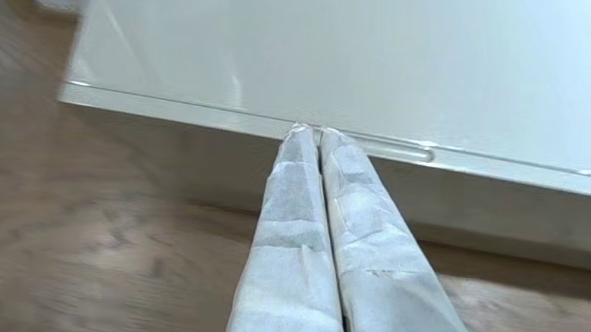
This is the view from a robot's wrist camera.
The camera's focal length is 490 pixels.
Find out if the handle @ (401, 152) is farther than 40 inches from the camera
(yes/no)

No.

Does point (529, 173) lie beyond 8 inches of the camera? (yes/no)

Yes.

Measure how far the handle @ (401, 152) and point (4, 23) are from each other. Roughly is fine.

About 42 inches.

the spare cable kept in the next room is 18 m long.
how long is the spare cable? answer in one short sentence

the spare cable is 18 m long.

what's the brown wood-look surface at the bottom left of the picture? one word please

floor

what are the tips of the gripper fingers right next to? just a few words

the edge of the glossy white panel

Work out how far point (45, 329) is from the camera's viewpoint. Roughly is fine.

About 38 inches.

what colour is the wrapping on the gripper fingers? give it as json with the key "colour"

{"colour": "white"}

